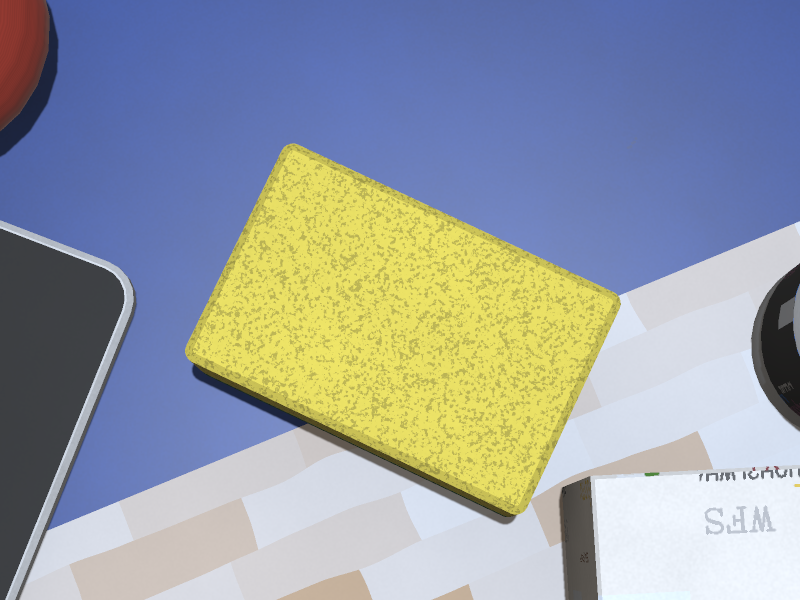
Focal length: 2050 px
Operator: How far apart are the sponge at pixel (402,330) and pixel (559,355) in real space, point to point?
[a] 37 millimeters [b] 20 millimeters
Robot: a
Operator: Is the sponge at pixel (402,330) out past 300 millimeters from the camera?
[a] Yes [b] No
Robot: a
Operator: How far would I have to move to get from pixel (577,338) to pixel (111,289) in a straight line?
[a] 213 millimeters [b] 118 millimeters [c] 700 millimeters [d] 387 millimeters
Robot: b
Operator: How much distance separates the camera from pixel (559,355)?
[a] 471 millimeters [b] 982 millimeters
Robot: a
Operator: Find the distance between pixel (501,320) and pixel (578,308). Measure in mm.
Robot: 18 millimeters
Operator: Q: distance between pixel (428,254) and pixel (208,539)?
[a] 55 millimeters [b] 94 millimeters [c] 19 millimeters [d] 32 millimeters
Robot: b
Operator: Pixel (111,289) — depth?
[a] 255 millimeters [b] 506 millimeters [c] 1003 millimeters [d] 129 millimeters
Robot: b
